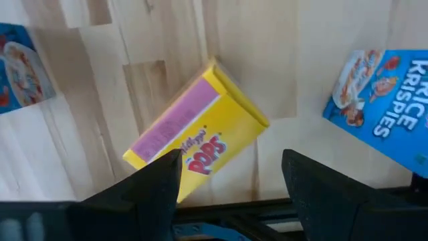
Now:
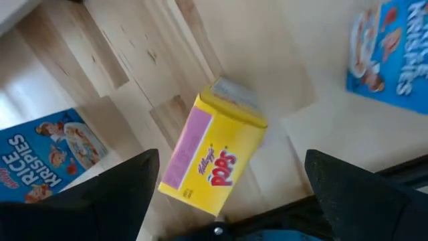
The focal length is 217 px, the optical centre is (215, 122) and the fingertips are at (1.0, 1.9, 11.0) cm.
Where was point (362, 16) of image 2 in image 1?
[362, 53]
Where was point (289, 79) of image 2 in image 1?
[278, 86]
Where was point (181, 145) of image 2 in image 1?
[169, 116]
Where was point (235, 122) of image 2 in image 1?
[240, 110]
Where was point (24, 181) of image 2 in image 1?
out of view
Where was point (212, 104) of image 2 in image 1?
[223, 82]
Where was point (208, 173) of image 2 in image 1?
[189, 155]
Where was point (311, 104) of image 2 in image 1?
[287, 118]
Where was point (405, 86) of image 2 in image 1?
[383, 129]
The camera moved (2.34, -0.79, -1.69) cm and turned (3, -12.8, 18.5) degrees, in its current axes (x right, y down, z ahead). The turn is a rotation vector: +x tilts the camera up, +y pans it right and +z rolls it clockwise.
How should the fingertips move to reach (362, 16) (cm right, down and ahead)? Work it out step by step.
Same point in image 1: (362, 53)
Lens distortion: small
Without the rotation = (362, 53) rotated by (-3, 12.8, -18.5) degrees = (405, -5)
Disparity in x = 405 - 362 = 43 px
Pixels from centre = 405 - 215 = 190 px
Depth = (focal length × move right - pixels from centre × move ahead) / disparity = (217 × 2.34 - 190 × (-1.69)) / 43 = (507.78 - (-321.1)) / 43 = 828.88 / 43 = 19.3 cm
Right of the camera ≈ 13.2 cm
Down from the camera ≈ -9.6 cm
From the fingertips = (right, down, depth) - fingertips = (13.2, -9.6, 19.3) - (1.0, 1.9, 11.0) = (12.2, -11.5, 8.3) cm
Is that point where the fingertips would close? no
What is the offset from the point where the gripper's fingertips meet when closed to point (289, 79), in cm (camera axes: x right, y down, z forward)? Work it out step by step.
Same point in image 1: (278, 86)
Lens distortion: small
Without the rotation = (278, 86) rotated by (-3, 12.8, -18.5) degrees = (319, 67)
Disparity in x = 319 - 289 = 30 px
Pixels from centre = 319 - 215 = 104 px
Depth = (focal length × move right - pixels from centre × move ahead) / disparity = (217 × 2.34 - 104 × (-1.69)) / 30 = (507.78 - (-175.76)) / 30 = 683.54 / 30 = 22.8 cm
Right of the camera = (x - centre x) × depth / focal length = (289 - 215) × 22.8 / 217 = 7.8 cm
Down from the camera = (y - centre y) × depth / focal length = (79 - 122) × 22.8 / 217 = -4.5 cm
From the fingertips = (right, down, depth) - fingertips = (7.8, -4.5, 22.8) - (1.0, 1.9, 11.0) = (6.8, -6.4, 11.8) cm
Is that point where the fingertips would close? no
